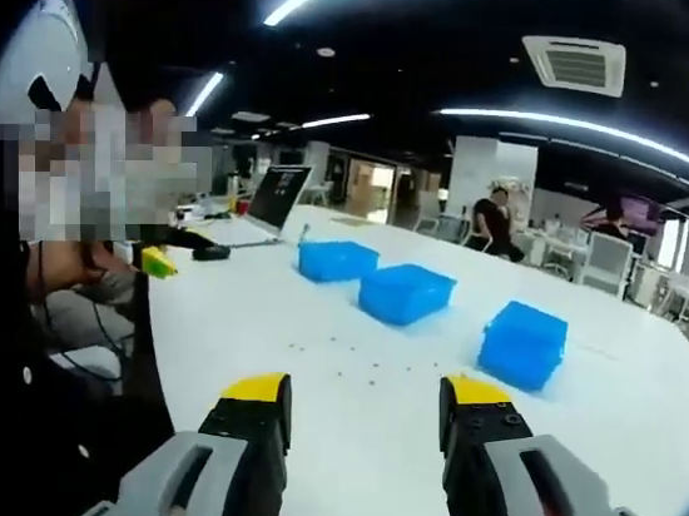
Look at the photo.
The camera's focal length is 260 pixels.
Input: Is it more than 38 centimeters from the camera to the surface at column 340, row 416?
Output: no
Input: Is it more than 3 centimeters from the camera to the surface at column 486, row 420?
Output: yes
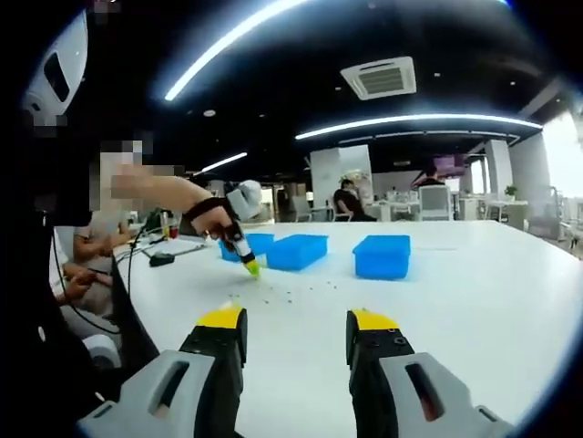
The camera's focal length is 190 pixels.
Input: Is it more than 200 centimeters from the camera to the surface at column 345, row 143?
Output: yes
Input: Is it more than 200 centimeters from the camera to the surface at column 329, row 127?
Output: yes
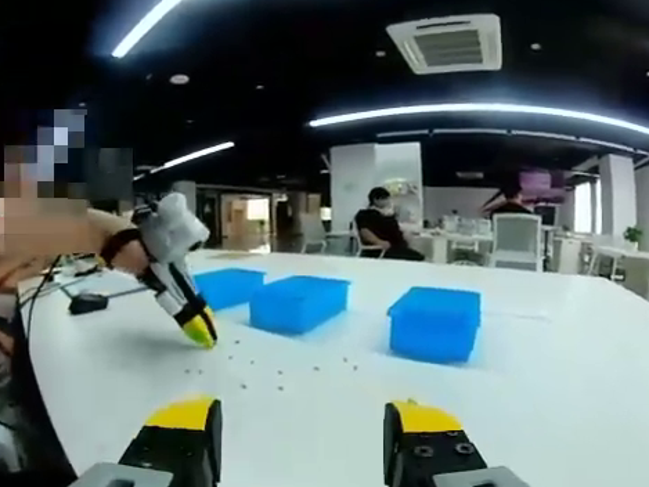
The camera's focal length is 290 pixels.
Input: Is it more than 10 centimeters from the camera to the surface at column 126, row 404?
Output: yes
Input: Is it more than 200 centimeters from the camera to the surface at column 505, row 288?
Output: no
